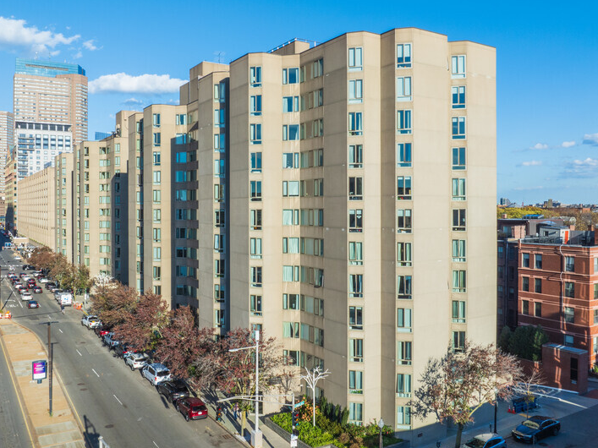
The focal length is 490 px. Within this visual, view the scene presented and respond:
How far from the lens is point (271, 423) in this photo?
136ft

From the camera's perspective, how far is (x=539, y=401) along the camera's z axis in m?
49.6

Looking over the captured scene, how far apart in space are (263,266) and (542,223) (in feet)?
176

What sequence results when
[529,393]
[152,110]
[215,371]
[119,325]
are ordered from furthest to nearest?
[152,110]
[119,325]
[529,393]
[215,371]

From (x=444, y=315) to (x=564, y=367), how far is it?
21345mm

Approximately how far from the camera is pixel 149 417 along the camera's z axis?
139ft

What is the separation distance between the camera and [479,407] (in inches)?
1582

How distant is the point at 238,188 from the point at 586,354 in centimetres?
4031

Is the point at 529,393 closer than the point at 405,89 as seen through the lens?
No

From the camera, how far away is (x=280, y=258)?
4671 centimetres

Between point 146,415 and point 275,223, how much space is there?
20882 millimetres

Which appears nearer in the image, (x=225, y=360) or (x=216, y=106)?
(x=225, y=360)

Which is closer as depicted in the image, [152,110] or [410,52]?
[410,52]

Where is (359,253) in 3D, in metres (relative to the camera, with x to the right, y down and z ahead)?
(5.03, 2.42, 40.79)

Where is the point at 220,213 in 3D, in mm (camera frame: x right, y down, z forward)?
(-8622, -1164, 52835)

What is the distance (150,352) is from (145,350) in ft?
2.47

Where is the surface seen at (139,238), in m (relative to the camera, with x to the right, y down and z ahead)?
(-26.09, 2.40, 78.09)

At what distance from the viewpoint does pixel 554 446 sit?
3983 centimetres

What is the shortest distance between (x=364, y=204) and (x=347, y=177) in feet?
8.93

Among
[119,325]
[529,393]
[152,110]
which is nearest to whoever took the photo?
[529,393]

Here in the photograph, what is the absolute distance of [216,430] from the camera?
4038cm

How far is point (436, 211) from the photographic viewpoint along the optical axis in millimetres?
41300

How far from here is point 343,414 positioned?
132ft
